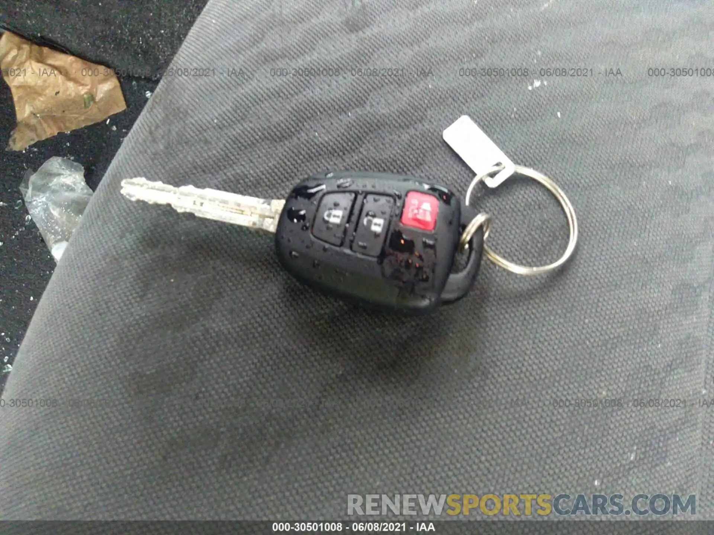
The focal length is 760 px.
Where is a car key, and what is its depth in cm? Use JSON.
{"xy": [353, 234], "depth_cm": 20.1}
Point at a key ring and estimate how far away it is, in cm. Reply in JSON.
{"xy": [487, 223], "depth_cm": 21.5}
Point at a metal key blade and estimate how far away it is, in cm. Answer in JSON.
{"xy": [207, 203], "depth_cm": 21.6}
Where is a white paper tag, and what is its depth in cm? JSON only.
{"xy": [478, 150], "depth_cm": 23.5}
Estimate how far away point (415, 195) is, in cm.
20.1
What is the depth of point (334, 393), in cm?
21.7
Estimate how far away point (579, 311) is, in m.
0.225
